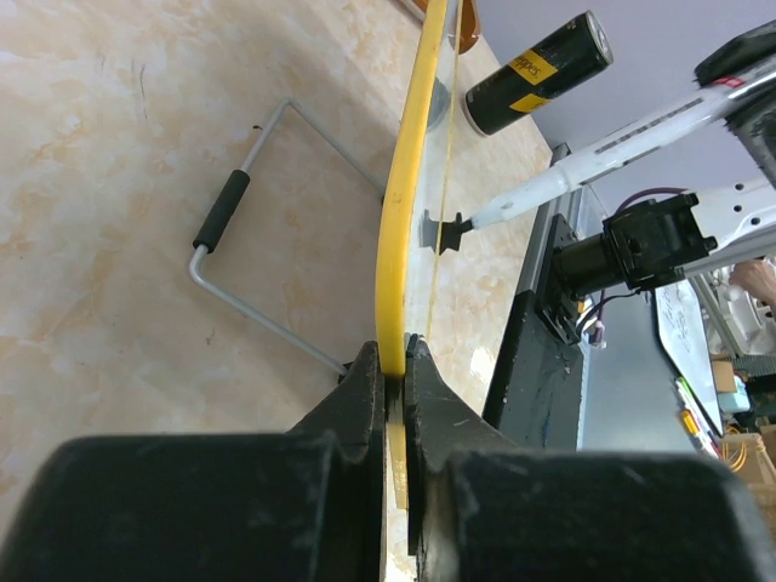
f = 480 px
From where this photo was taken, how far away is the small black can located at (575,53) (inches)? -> 17.5 in
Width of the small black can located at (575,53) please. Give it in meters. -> 0.052 m
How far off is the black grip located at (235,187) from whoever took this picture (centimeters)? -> 25.7 cm
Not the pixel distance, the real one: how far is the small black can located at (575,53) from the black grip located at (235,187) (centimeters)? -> 36.0 cm
